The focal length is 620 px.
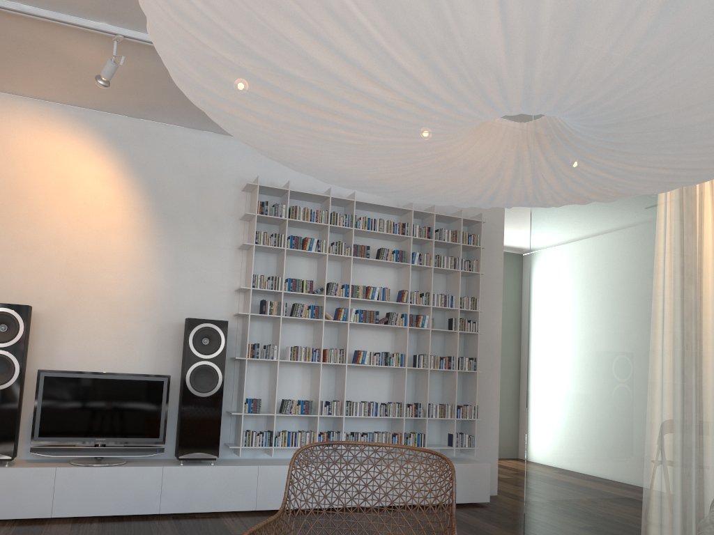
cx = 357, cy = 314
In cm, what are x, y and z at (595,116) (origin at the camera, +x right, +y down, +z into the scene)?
(41, -34, 107)

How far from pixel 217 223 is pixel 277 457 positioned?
1849 millimetres

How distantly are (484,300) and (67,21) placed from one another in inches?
149

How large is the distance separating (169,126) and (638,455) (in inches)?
153

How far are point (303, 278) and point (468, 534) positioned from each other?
2.26 meters

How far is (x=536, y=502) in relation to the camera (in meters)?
2.84

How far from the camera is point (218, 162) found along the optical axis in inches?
186

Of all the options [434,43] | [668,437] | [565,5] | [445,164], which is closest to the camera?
[565,5]

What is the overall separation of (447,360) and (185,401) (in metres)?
2.13

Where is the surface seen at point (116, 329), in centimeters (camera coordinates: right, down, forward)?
(-171, 11, 437)

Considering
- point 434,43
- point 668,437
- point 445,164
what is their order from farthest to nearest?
point 668,437
point 445,164
point 434,43

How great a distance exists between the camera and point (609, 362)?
250 cm

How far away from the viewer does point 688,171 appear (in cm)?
130

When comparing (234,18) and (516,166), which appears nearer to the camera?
(234,18)

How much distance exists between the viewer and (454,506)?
92.1 inches

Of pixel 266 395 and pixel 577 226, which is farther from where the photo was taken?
pixel 266 395

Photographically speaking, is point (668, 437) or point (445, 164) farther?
point (668, 437)

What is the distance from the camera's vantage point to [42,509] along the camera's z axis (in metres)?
3.80

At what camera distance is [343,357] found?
4768 mm

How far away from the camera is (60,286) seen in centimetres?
425

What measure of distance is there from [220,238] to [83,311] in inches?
43.5

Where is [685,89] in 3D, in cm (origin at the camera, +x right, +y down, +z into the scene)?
(50, -34, 94)

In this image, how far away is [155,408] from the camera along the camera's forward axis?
4243 millimetres
